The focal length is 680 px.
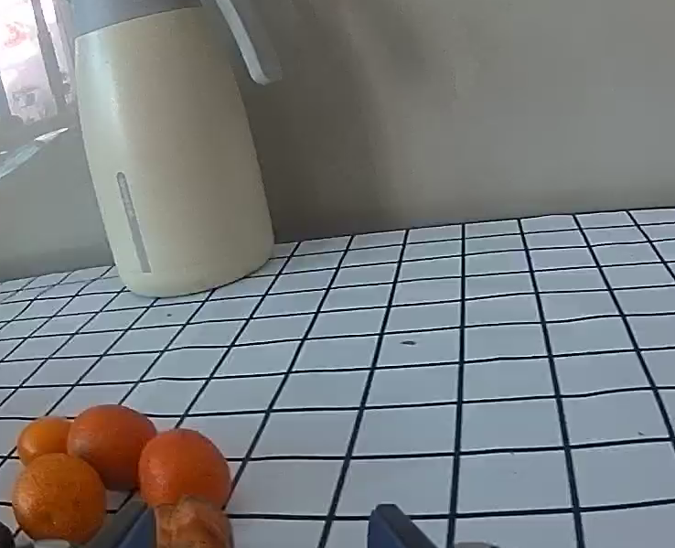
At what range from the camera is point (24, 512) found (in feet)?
0.781

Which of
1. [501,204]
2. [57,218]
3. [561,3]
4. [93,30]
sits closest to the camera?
[93,30]

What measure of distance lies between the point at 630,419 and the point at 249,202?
33.9cm

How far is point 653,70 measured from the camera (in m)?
0.521

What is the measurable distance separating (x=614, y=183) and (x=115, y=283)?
1.459 ft

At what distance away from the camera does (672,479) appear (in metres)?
0.232

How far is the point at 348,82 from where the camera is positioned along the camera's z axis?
57.5cm

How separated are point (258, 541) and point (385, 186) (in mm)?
405

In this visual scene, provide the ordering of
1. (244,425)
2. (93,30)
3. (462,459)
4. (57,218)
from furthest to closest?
(57,218)
(93,30)
(244,425)
(462,459)

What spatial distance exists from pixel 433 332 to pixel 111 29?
1.028ft

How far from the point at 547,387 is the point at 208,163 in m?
0.300

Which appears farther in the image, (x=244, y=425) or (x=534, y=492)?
(x=244, y=425)

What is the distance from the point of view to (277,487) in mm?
274

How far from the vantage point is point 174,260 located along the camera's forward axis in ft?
1.650

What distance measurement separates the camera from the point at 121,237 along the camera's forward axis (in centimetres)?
51.0

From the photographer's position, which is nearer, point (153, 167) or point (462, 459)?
point (462, 459)

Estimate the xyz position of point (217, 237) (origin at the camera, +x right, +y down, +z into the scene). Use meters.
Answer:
(-0.090, -0.028, 0.509)

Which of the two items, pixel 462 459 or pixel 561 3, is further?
pixel 561 3

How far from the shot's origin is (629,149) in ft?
1.794

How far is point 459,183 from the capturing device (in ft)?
1.923

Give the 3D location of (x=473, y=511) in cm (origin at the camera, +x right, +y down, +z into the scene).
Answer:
(5.2, 8.7, 24.0)

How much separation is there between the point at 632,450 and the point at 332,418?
0.459 ft

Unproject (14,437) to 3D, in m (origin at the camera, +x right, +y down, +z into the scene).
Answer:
(-0.183, 0.090, 0.348)
